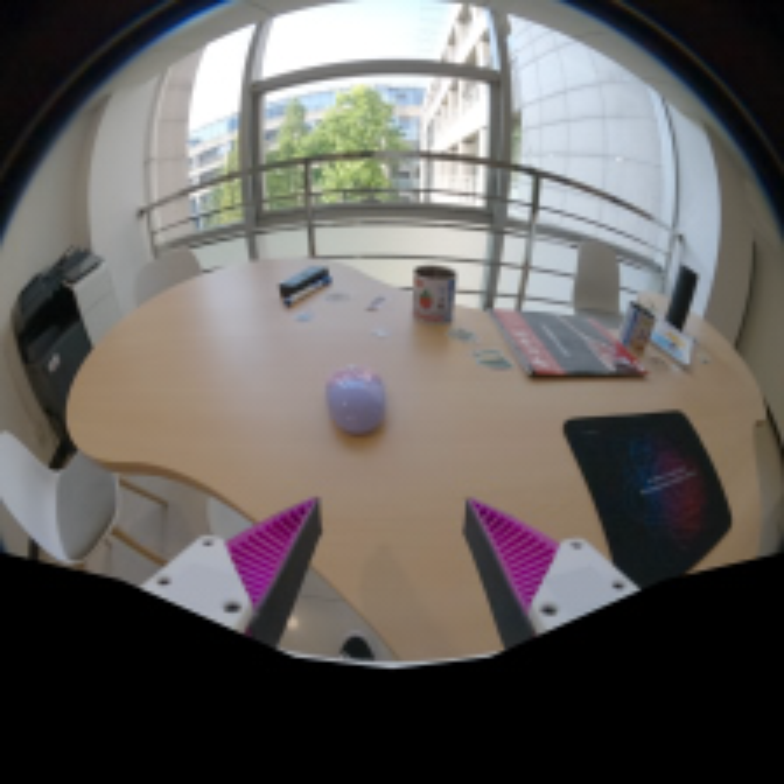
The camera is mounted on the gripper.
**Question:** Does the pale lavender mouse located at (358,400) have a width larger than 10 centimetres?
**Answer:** Nope.

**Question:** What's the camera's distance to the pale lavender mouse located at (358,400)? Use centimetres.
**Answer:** 31.2 centimetres.

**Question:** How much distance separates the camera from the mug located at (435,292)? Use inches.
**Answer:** 18.5 inches.

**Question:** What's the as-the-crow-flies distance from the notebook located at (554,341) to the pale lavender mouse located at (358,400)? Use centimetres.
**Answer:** 36.4 centimetres.

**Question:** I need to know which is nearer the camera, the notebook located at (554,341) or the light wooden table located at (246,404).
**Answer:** The light wooden table.

